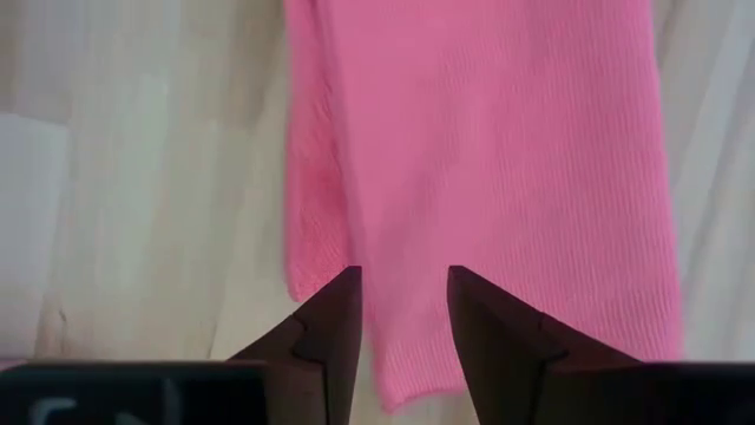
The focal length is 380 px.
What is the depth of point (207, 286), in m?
0.181
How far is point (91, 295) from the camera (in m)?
0.187
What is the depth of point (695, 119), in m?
0.157
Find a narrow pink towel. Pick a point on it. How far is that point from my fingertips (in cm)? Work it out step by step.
Where the fingertips would meet: at (413, 279), depth ≈ 10.9 cm
Narrow pink towel: at (478, 157), depth ≈ 16.2 cm
Forward = object depth - fingertip depth = 16.2 - 10.9 = 5.3 cm
Right of the fingertips ≈ 3.2 cm
Down from the fingertips ≈ -4.2 cm
Distance = √(forward² + right² + down²) = √(5.3² + 3.2² + (-4.2)²) = 7.5 cm
